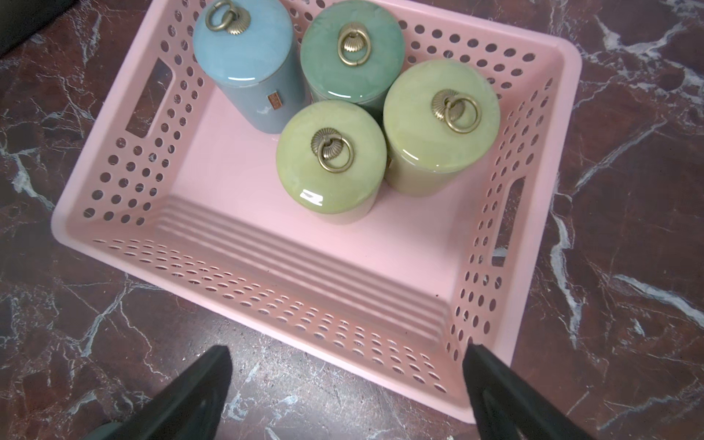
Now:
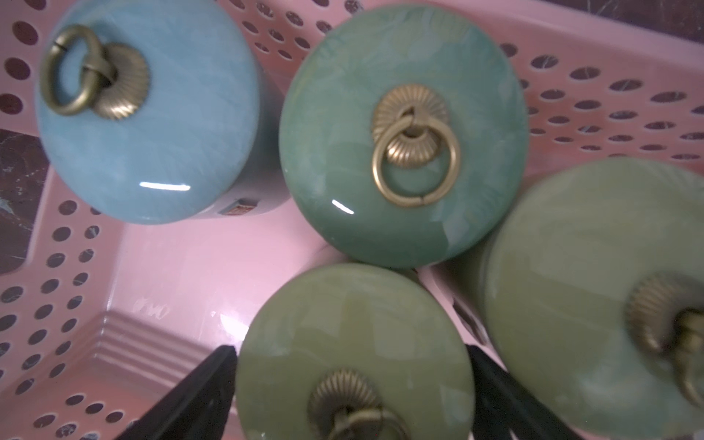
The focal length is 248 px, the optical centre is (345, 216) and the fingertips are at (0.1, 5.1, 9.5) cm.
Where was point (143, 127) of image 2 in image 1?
[245, 39]
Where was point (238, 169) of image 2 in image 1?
[281, 62]
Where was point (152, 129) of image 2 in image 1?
[248, 40]
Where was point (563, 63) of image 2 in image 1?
[427, 30]
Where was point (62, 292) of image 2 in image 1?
[156, 166]
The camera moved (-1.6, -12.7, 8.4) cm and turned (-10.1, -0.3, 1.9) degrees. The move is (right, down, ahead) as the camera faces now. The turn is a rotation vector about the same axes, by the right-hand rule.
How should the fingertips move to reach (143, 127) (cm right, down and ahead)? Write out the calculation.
Same point in image 1: (245, 39)
Lens distortion: small, but non-square pixels can throw off triangulation
Estimated depth ≈ 7.7 cm
Right of the camera ≈ -6.3 cm
Down from the camera ≈ -2.6 cm
Offset = (right, down, depth) − fingertips = (-6.3, -2.6, 7.7) − (0.1, 5.1, 9.5) = (-6.4, -7.7, -1.8) cm
Is that point where the fingertips would close? no
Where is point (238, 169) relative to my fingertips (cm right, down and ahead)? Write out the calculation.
Same point in image 1: (281, 62)
Lens distortion: small, but non-square pixels can throw off triangulation
Estimated depth ≈ 8.5 cm
Right of the camera = (x − centre x) × depth / focal length = (238 − 345) × 8.5 / 248 = -3.7 cm
Down from the camera = (y − centre y) × depth / focal length = (169 − 216) × 8.5 / 248 = -1.6 cm
Offset = (right, down, depth) − fingertips = (-3.7, -1.6, 8.5) − (0.1, 5.1, 9.5) = (-3.8, -6.7, -1.0) cm
Is that point where the fingertips would close? no
